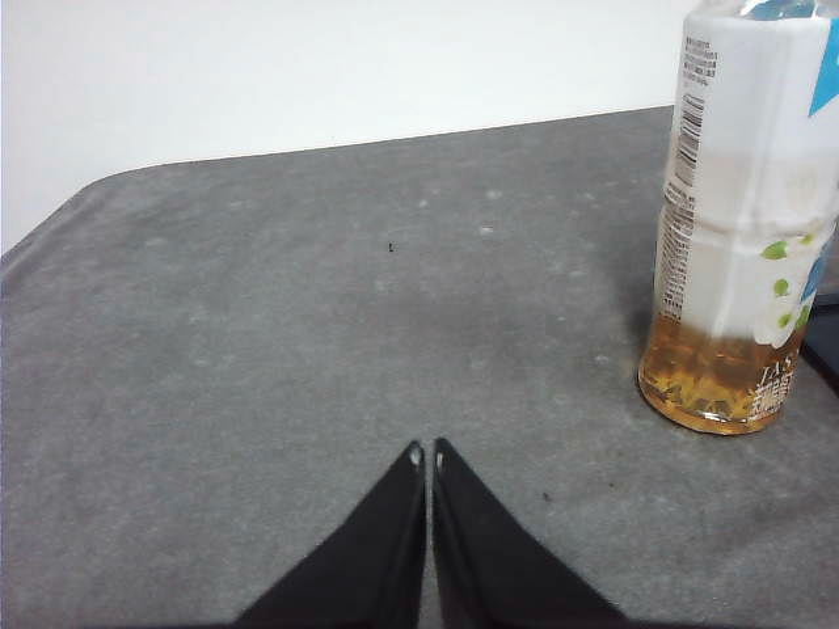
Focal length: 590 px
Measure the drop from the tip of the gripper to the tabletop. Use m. About 0.115m
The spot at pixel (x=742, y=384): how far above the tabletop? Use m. About 0.038m
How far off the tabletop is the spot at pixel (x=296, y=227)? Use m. About 0.000m
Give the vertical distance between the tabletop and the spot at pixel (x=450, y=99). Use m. About 0.036m
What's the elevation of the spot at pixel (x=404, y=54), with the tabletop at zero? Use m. About 0.087m
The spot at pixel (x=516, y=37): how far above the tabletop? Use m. About 0.090m
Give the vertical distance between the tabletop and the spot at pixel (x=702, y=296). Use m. About 0.079m
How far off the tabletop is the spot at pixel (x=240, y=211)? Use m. About 0.000m
